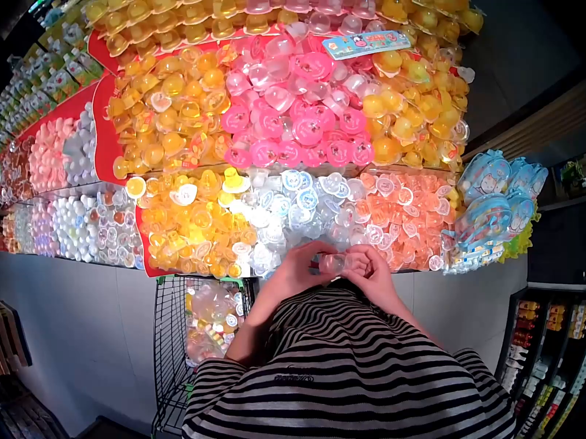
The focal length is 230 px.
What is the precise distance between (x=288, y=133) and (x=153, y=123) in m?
0.308

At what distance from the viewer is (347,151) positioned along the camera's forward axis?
444 mm

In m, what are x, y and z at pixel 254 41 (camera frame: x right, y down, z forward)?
(-0.069, -0.345, 0.329)

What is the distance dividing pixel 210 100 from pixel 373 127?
0.339m

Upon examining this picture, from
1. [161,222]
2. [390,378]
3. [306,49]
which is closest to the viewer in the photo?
[390,378]

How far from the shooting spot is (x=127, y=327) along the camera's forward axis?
1420mm

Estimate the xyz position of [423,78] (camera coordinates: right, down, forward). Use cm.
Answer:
(29.9, -32.1, 37.4)

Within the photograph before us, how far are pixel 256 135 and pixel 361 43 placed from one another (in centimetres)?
29.2

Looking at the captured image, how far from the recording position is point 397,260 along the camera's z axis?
596mm

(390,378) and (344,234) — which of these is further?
(344,234)

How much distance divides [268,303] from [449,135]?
575 mm

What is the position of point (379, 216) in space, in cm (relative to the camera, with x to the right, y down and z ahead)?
(22.5, -0.8, 55.8)

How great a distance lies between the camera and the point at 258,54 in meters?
0.368

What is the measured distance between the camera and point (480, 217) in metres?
0.441

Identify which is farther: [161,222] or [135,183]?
[161,222]

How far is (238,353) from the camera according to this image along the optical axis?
389 millimetres

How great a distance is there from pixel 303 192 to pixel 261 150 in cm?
13.5

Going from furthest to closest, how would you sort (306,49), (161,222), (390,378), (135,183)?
1. (161,222)
2. (135,183)
3. (306,49)
4. (390,378)

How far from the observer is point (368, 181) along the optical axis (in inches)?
21.47

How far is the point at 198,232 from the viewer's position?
522mm

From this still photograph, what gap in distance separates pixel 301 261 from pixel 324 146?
23.0 centimetres

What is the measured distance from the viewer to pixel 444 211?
21.34 inches
